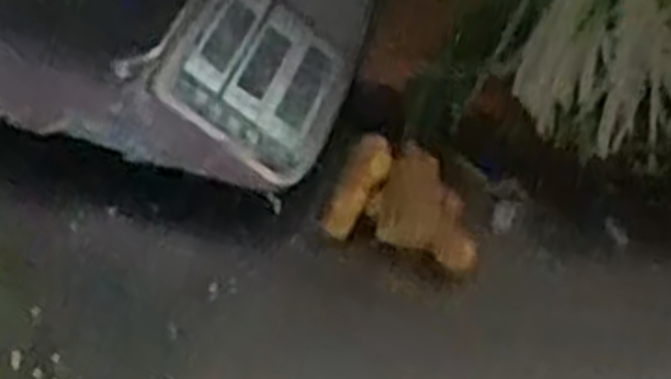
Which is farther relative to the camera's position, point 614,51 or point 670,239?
point 614,51

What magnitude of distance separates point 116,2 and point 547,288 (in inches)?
13.38

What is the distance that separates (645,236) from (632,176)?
1.63 inches

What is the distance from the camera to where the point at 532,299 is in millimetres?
766

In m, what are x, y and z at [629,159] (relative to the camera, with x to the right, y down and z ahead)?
(0.188, -0.019, 0.750)

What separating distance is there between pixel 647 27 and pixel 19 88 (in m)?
0.443

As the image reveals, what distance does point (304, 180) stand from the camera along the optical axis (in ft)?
2.404

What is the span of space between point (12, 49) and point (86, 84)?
55 mm

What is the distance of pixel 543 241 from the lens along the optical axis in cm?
76.5

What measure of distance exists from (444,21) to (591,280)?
200mm

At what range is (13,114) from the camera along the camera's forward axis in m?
0.771

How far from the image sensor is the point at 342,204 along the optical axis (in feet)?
2.396

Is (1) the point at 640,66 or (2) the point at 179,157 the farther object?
(1) the point at 640,66

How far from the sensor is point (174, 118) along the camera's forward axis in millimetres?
743

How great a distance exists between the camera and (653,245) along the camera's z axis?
757mm

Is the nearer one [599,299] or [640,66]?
[599,299]

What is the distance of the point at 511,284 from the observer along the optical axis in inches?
30.43

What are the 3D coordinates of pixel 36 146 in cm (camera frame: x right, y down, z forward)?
(-20.3, -2.9, 76.0)

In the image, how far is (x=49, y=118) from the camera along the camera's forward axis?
30.26 inches

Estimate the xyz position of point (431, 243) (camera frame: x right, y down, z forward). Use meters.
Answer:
(0.060, 0.034, 0.730)
